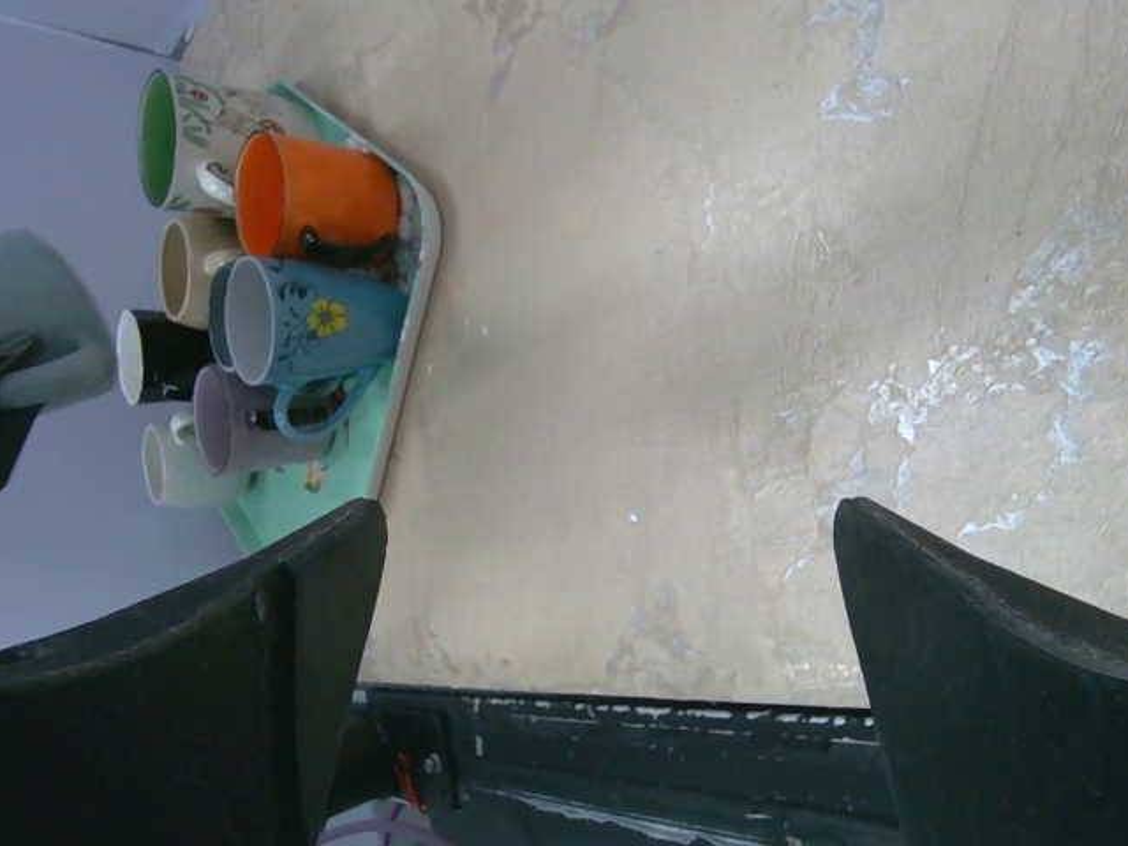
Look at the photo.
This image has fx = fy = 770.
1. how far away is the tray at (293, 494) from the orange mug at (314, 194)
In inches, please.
12.9 inches
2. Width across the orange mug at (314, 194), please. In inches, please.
3.1 inches
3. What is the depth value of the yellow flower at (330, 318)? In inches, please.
19.2 inches
